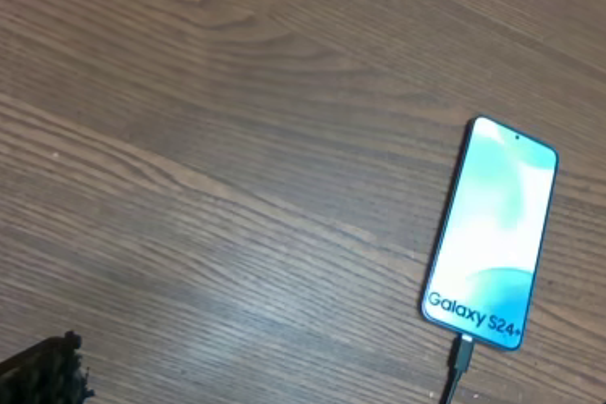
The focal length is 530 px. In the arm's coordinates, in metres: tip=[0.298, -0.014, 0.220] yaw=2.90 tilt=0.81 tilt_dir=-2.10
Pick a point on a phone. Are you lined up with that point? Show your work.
Phone: at (477, 293)
Spot straight below the gripper: (219, 358)
Gap right in the image: about 0.166 m
Gap up in the image: about 0.043 m
Image right, in the arm's axes = (cos(yaw), sin(yaw)) = (cos(2.90), sin(2.90)) = (-0.971, 0.239)
Image up, in the arm's axes = (-sin(yaw), cos(yaw)) = (-0.239, -0.971)
Move = gap right * image right + gap up * image up = 0.166 * (-0.971, 0.239) + 0.043 * (-0.239, -0.971) = (-0.171, -0.002) m
Target = tip + move = (0.298, -0.014) + (-0.171, -0.002) = (0.127, -0.016) m
Length of the move = sqrt((-0.171)^2 + (-0.002)^2) = 0.171 m
Lined up (within 0.02 m)? 0.171 >= 0.02, so no
